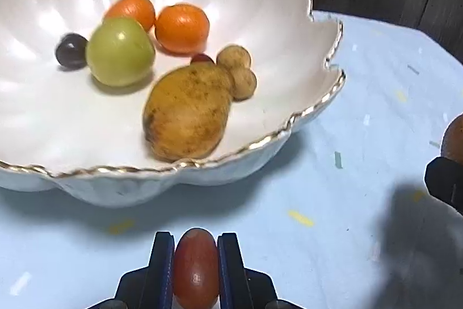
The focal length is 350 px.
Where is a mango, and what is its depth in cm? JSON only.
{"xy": [191, 115], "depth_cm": 17.8}
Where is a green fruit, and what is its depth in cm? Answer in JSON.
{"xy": [120, 51], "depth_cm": 21.5}
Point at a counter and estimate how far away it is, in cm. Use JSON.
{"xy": [370, 132], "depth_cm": 23.7}
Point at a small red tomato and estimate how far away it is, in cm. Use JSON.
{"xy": [195, 274], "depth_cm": 10.7}
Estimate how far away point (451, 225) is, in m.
0.183
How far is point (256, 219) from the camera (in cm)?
18.7
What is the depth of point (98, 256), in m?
0.165
